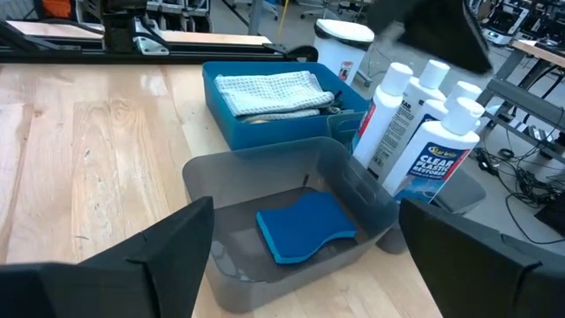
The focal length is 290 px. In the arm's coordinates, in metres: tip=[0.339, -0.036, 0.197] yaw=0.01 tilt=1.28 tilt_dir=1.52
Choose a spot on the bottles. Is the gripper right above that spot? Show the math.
Bottles: at (422, 132)
Spot straight below the gripper: below the image
Offset right in the image: about 0.143 m
Offset up in the image: about 0.173 m
Image right, in the arm's axes = (cos(yaw), sin(yaw)) = (cos(0.01), sin(0.01)) = (1.000, 0.010)
Image up, in the arm's axes = (-sin(yaw), cos(yaw)) = (-0.010, 1.000)
Move = offset right * image right + offset up * image up = 0.143 * (1.000, 0.010) + 0.173 * (-0.010, 1.000) = (0.141, 0.174) m
Target = tip + move = (0.339, -0.036) + (0.141, 0.174) = (0.480, 0.138) m
Length of the move = sqrt(0.141^2 + 0.174^2) = 0.224 m
Lined up (within 0.02 m)? 0.224 >= 0.02, so no
